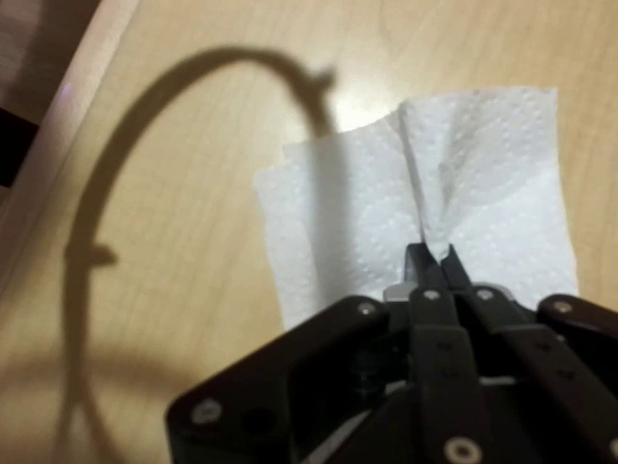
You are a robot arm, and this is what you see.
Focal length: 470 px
distance camera to the surface at <64, 156>	20.4 centimeters.
closer: the surface at <263, 351> or the surface at <233, 186>	The surface at <263, 351>.
far object the surface at <22, 172> vs the surface at <393, 165>	The surface at <22, 172>.
